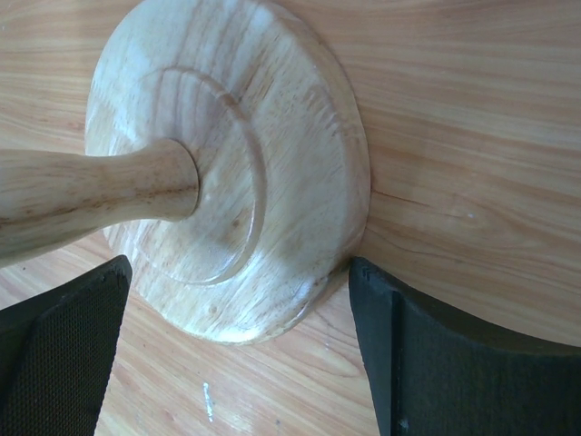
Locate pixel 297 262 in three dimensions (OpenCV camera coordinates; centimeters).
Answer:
(0.2, 1.6, 14.4)

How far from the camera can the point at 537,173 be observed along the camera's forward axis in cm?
11.8

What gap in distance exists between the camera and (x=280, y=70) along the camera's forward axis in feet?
0.437

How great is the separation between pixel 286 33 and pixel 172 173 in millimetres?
64

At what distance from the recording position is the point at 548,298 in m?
0.124

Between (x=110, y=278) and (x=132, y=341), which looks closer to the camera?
(x=110, y=278)

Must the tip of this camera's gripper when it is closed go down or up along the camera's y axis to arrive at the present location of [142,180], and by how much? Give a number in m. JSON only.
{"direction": "up", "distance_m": 0.032}

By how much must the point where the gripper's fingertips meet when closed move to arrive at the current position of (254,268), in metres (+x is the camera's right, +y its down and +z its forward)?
(0.005, 0.001, 0.003)

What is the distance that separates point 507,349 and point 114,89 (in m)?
0.177

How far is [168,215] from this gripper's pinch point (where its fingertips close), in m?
0.036

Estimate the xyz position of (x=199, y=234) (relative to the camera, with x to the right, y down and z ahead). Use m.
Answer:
(-0.038, 0.007, 0.159)

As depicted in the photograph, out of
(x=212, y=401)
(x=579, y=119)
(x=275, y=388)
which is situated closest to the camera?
(x=579, y=119)

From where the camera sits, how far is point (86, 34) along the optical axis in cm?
21.4

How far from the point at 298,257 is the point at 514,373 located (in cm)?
9.0

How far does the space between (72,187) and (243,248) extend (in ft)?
0.208

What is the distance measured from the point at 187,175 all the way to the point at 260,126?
0.115ft

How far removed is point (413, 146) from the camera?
13.4 cm

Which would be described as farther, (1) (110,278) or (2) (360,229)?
(2) (360,229)

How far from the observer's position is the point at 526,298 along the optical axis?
0.126m

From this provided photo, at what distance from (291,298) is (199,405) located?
0.131 meters

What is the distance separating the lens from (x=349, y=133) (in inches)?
5.28

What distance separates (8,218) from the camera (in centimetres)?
9.8

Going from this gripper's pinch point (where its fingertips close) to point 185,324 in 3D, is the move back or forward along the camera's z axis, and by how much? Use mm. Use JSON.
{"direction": "forward", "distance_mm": 33}

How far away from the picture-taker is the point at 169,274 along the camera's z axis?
174 millimetres

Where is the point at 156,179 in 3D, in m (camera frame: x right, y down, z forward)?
(-0.049, -0.014, 0.139)

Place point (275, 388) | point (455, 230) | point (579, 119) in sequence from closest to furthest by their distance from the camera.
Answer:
1. point (579, 119)
2. point (455, 230)
3. point (275, 388)

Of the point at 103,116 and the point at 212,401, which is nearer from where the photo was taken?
the point at 103,116
